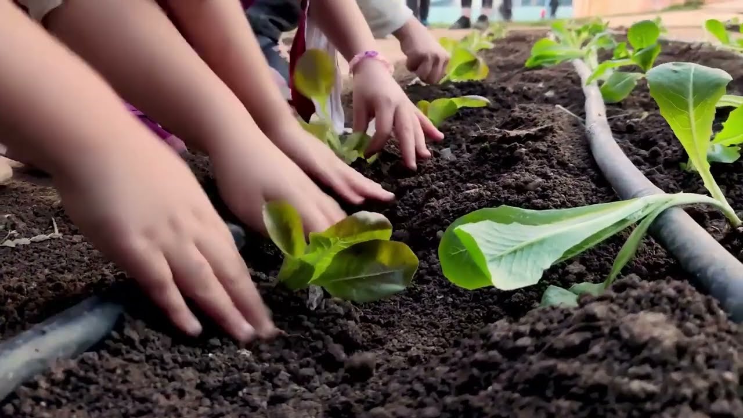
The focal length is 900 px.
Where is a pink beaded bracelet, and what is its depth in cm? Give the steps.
Position in the image: (370, 57)
Opposite edges: (350, 60), (389, 61)
Apparent size = sqrt((389 - 350)^2 + (61 - 60)^2) = 39 px
True size: about 4.1 cm
Depth = focal length * true size / apparent size = 900 * 4.1 / 39 = 94.6 cm
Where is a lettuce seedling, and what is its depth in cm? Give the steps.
Position in the image: (342, 255)
Opposite edges: (269, 235), (414, 273)
Apparent size = sqrt((414 - 269)^2 + (273 - 235)^2) = 150 px
True size: about 9.2 cm
Depth = focal length * true size / apparent size = 900 * 9.2 / 150 = 55.2 cm
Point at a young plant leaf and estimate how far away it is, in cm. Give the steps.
Position in the image: (530, 240)
Opposite edges: (440, 262), (668, 197)
Apparent size = sqrt((668 - 440)^2 + (262 - 197)^2) = 237 px
True size: about 13.4 cm
Depth = focal length * true size / apparent size = 900 * 13.4 / 237 = 50.9 cm
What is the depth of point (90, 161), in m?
0.518
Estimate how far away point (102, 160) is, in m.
0.521
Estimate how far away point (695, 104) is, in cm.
59.6
